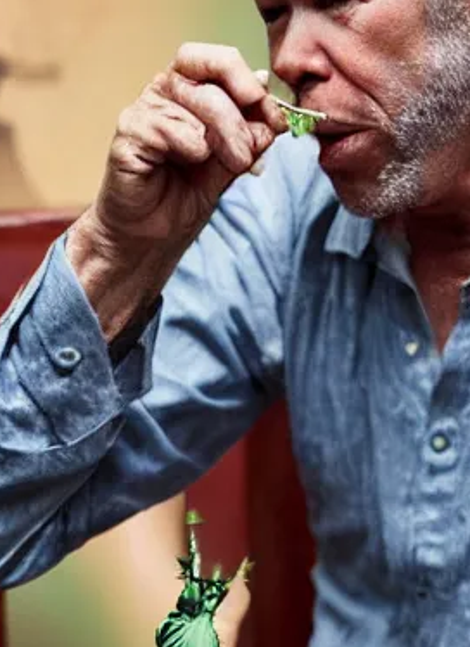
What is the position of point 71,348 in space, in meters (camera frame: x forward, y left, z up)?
(1.41, 0.13, -0.02)

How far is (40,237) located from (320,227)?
0.43 m

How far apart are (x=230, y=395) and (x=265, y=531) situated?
1.22ft

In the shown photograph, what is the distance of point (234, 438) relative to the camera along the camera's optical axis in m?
1.71

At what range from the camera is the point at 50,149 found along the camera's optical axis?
2.40 m

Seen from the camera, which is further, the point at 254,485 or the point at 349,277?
the point at 254,485

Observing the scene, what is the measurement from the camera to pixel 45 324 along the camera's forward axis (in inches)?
55.6

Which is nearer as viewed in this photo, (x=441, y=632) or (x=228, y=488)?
(x=441, y=632)

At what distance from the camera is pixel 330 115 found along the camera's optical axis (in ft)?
4.78

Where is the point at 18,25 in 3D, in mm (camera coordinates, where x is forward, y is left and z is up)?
(2369, 287, 394)

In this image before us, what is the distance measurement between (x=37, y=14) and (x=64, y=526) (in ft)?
3.37

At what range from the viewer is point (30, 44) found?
238cm

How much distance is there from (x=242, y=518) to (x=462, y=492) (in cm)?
46

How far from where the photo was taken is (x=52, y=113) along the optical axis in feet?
7.86

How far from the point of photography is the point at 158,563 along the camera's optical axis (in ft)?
6.05

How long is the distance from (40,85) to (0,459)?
3.45ft

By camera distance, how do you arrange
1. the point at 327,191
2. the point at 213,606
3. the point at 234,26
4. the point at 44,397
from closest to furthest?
1. the point at 213,606
2. the point at 44,397
3. the point at 327,191
4. the point at 234,26

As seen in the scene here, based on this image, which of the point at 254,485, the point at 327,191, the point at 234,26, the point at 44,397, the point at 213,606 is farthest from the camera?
the point at 234,26

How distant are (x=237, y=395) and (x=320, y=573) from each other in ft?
0.62

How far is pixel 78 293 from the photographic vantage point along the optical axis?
1406 mm

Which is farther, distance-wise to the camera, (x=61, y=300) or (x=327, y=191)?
(x=327, y=191)

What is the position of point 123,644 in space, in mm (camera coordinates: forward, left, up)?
(1838, 117, -336)

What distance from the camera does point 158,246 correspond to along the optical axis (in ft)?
4.76
